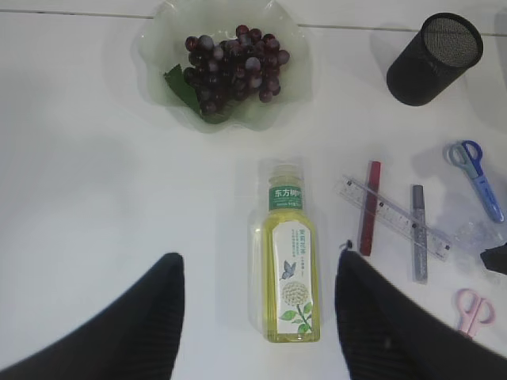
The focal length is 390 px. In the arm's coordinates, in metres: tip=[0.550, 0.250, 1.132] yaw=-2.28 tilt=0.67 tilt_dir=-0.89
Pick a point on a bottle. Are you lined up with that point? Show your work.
Bottle: at (292, 270)
Where the gripper would land, going straight down: (213, 289)
Error right in the picture ≈ 0.083 m
Error up in the picture ≈ 0.020 m
Picture right, in the arm's axes = (cos(yaw), sin(yaw)) = (cos(-2.28), sin(-2.28)) = (-0.651, -0.759)
Picture up, in the arm's axes = (-sin(yaw), cos(yaw)) = (0.759, -0.651)
Move = error right * picture right + error up * picture up = 0.083 * (-0.651, -0.759) + 0.020 * (0.759, -0.651) = (-0.039, -0.076) m
Goal = tip + move = (0.550, 0.250) + (-0.039, -0.076) = (0.511, 0.174) m
Distance to move = sqrt((-0.039)^2 + (-0.076)^2) = 0.085 m
Lined up (within 0.02 m)? 0.085 >= 0.02, so no
